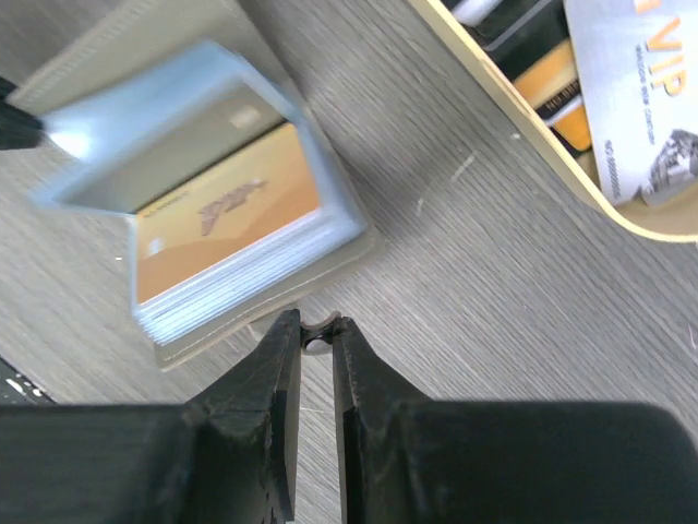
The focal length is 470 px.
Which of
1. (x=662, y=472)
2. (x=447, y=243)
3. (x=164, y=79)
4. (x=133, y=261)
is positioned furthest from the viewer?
(x=447, y=243)

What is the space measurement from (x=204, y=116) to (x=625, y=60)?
6.29 inches

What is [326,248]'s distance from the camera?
175 mm

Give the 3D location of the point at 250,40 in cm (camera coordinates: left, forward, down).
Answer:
(3.8, 18.2, -8.6)

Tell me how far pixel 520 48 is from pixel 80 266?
235 mm

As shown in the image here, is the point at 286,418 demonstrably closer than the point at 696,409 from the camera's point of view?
Yes

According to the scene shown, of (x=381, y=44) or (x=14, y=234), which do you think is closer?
(x=381, y=44)

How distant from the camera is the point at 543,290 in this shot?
23.0cm

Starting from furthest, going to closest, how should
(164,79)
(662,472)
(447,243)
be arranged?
1. (447,243)
2. (164,79)
3. (662,472)

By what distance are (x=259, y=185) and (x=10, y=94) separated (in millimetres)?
99

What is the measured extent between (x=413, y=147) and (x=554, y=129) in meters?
0.06

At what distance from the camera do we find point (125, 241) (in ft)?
0.79

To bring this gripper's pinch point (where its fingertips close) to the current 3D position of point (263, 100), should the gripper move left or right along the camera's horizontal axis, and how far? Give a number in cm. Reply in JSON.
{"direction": "left", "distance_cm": 2.4}

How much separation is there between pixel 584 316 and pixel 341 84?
0.518 ft

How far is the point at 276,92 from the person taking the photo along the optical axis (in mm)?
187

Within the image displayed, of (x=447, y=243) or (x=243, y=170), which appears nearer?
(x=243, y=170)

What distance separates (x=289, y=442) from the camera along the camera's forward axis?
8.2 centimetres

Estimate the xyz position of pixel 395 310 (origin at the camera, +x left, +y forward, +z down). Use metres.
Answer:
(-0.023, 0.239, 0.025)

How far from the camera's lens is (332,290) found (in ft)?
0.78

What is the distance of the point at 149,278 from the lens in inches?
7.32

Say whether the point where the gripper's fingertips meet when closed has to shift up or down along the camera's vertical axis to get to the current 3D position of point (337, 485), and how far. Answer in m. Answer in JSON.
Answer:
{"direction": "down", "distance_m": 0.113}

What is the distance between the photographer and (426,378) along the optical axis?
250 millimetres

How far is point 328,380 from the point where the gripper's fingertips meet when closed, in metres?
0.12

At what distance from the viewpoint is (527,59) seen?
18.3 cm

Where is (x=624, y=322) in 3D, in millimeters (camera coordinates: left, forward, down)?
(-132, 231, 29)

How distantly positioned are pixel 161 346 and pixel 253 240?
6.0cm

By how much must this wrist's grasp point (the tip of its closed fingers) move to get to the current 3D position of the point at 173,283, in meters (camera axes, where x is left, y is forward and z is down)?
(0.058, 0.031, -0.012)
